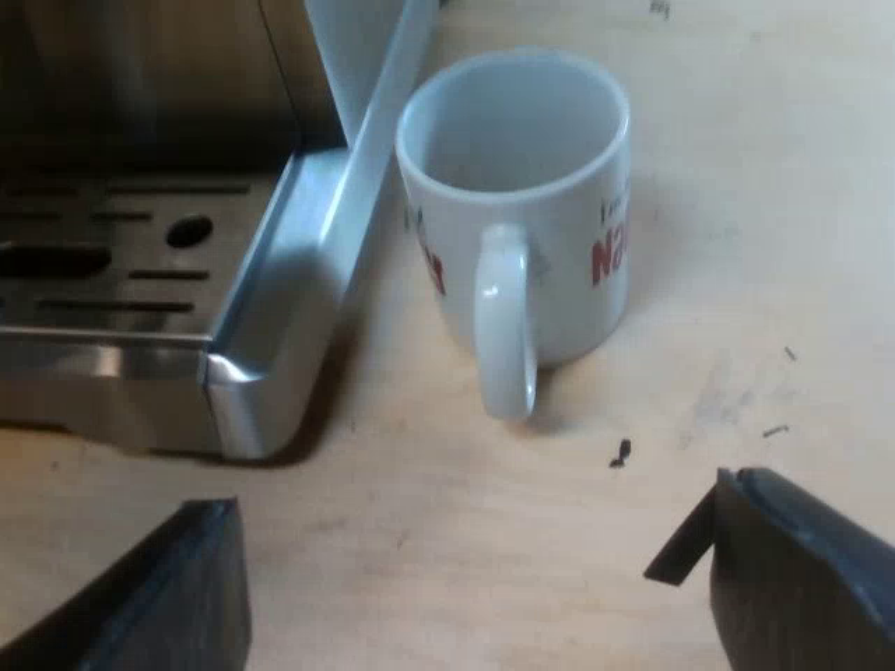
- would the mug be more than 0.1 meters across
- no
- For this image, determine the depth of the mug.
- 0.27 meters
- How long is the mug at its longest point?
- 0.14 meters
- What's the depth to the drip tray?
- 0.33 meters
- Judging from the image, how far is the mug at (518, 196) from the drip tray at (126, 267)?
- 0.16 meters
